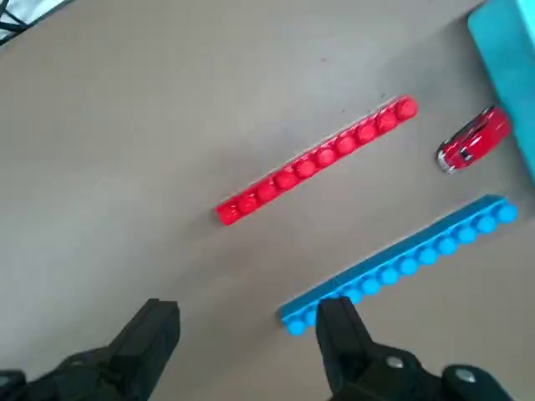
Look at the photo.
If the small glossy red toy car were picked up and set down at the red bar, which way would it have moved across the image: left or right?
left

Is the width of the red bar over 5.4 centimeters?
no

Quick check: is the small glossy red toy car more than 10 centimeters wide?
no

